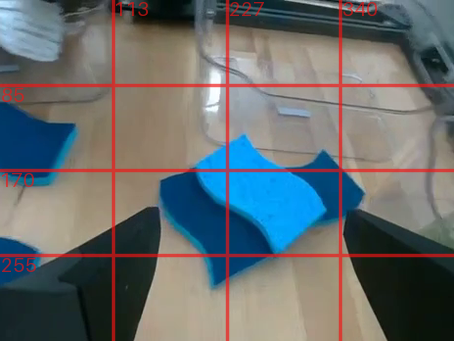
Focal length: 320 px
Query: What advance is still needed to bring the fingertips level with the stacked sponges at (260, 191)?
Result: Approx. 15 centimeters.
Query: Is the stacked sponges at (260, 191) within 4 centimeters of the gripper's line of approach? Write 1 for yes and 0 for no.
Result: 0
